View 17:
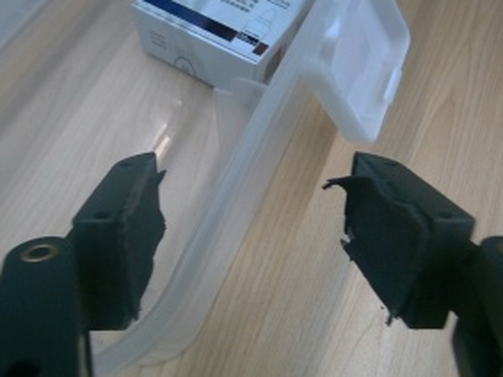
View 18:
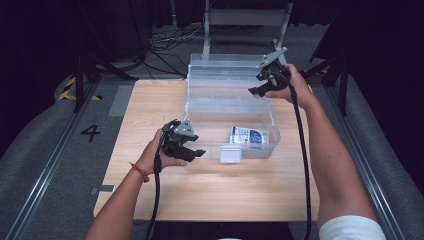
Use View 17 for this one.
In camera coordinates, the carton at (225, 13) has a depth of 21.8 centimeters.
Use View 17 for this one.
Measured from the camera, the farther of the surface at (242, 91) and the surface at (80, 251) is the surface at (242, 91).
